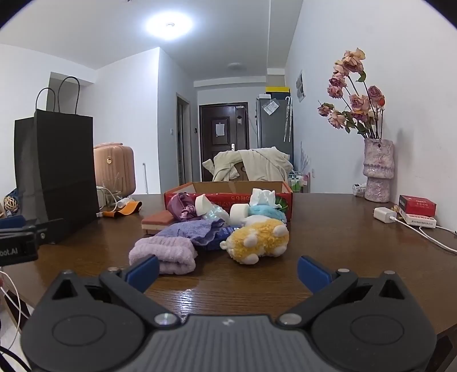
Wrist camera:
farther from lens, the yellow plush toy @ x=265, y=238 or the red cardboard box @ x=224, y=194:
the red cardboard box
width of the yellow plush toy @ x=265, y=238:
5.2 centimeters
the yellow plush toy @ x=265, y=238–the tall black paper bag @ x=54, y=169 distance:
50.5 centimeters
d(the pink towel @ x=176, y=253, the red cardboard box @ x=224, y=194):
25.3 centimeters
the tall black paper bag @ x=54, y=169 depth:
38.1 centimeters
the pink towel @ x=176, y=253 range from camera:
28.7 centimeters
